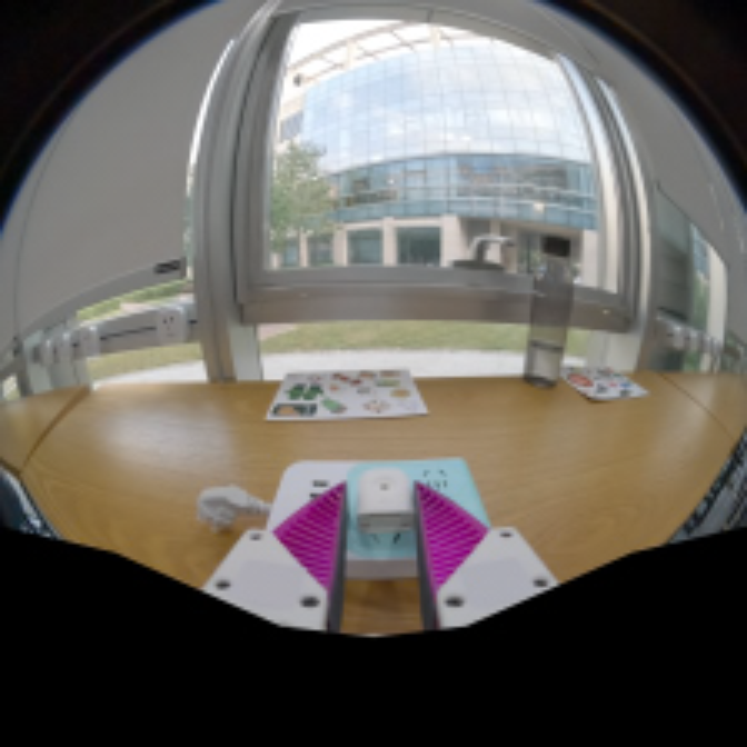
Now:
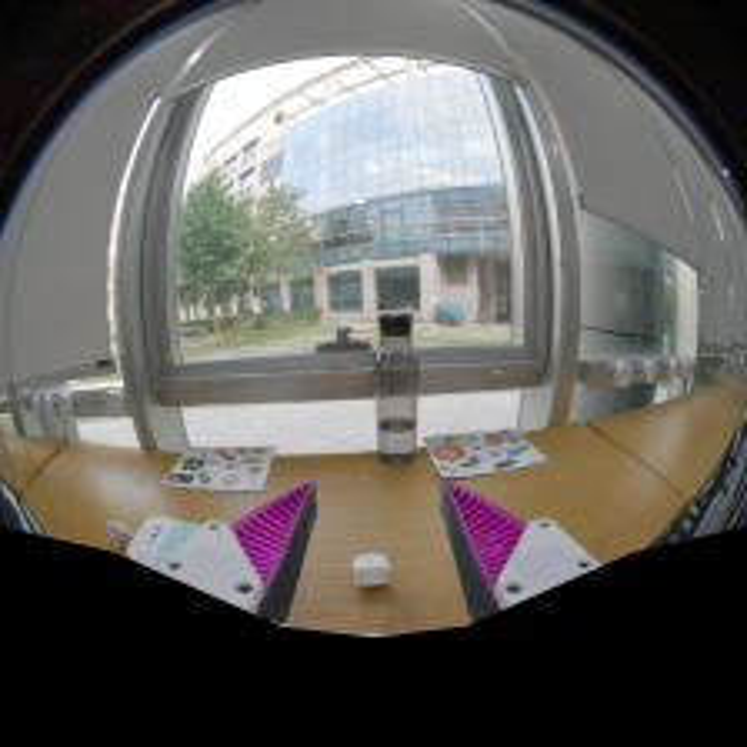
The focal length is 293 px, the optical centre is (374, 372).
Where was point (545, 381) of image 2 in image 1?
[632, 329]
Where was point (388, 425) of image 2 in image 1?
[539, 348]
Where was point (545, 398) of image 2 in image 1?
[633, 344]
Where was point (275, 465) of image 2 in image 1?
[420, 387]
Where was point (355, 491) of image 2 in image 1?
[527, 410]
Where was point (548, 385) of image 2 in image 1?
[635, 332]
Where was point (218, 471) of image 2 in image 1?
[350, 398]
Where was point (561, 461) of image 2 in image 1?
[658, 397]
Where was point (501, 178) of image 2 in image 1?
[595, 149]
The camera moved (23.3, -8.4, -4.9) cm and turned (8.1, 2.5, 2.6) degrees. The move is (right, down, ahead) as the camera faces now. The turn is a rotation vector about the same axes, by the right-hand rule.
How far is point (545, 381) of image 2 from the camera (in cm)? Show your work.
Match in image 1: (632, 329)
Lens distortion: too large to triangulate
Depth by eye ≈ 59.3 cm
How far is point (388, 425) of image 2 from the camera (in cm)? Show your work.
Match in image 1: (539, 348)
Lens distortion: too large to triangulate
Depth by eye ≈ 48.2 cm
